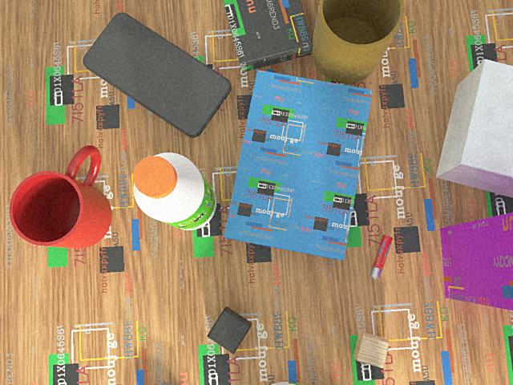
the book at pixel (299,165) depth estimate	52.0 cm
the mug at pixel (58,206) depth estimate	54.1 cm
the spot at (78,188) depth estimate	46.3 cm
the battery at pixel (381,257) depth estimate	51.8 cm
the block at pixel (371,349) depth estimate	49.2 cm
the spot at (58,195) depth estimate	53.9 cm
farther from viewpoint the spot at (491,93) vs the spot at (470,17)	the spot at (470,17)
